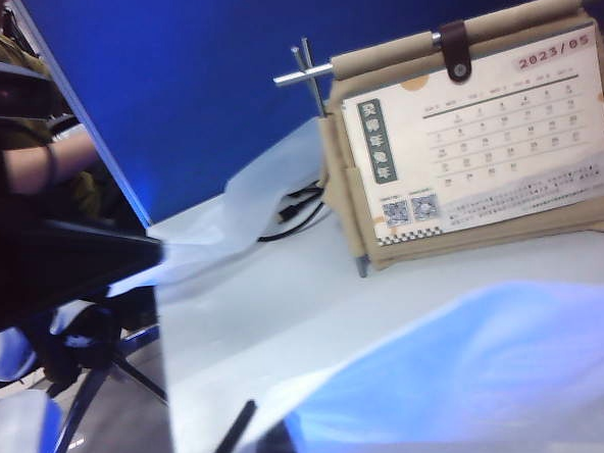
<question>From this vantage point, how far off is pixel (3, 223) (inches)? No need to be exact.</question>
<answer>8 in.</answer>
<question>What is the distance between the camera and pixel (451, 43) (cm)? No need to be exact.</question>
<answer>30 cm.</answer>
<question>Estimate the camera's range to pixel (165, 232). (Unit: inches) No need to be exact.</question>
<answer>20 in.</answer>
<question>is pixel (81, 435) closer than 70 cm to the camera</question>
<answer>No.</answer>
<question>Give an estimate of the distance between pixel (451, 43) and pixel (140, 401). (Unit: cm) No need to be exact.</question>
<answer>132 cm.</answer>
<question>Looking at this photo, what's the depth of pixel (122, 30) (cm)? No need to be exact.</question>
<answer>45 cm.</answer>
